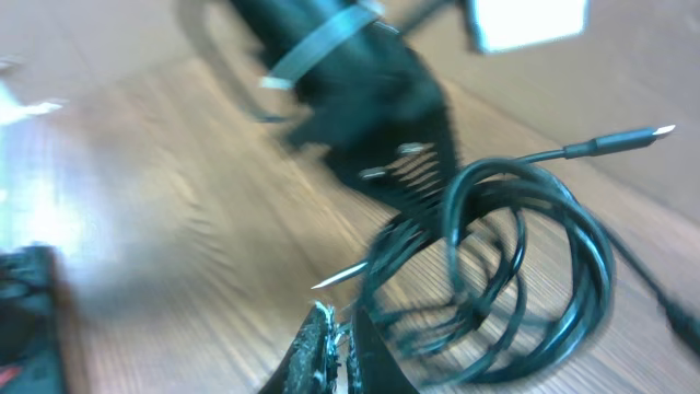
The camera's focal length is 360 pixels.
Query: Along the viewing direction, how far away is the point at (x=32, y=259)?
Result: approx. 46.8 centimeters
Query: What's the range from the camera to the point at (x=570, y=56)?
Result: approx. 51.4 centimeters
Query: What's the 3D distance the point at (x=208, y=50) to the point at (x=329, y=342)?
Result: approx. 95.0 centimeters
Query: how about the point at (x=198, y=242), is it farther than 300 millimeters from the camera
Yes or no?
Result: yes
